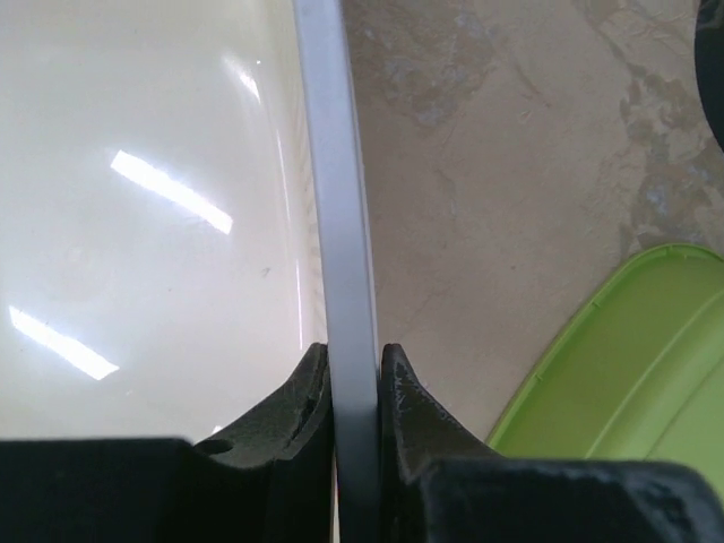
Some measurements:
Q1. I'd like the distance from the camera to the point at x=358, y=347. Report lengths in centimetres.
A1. about 9.6 cm

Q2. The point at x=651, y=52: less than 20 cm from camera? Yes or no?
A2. no

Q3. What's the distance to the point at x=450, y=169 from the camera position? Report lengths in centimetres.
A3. about 29.3 cm

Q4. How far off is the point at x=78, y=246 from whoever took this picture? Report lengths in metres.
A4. about 0.274 m

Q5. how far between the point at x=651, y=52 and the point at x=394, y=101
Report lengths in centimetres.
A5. about 17.2 cm

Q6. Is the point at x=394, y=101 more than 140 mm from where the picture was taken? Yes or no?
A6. yes

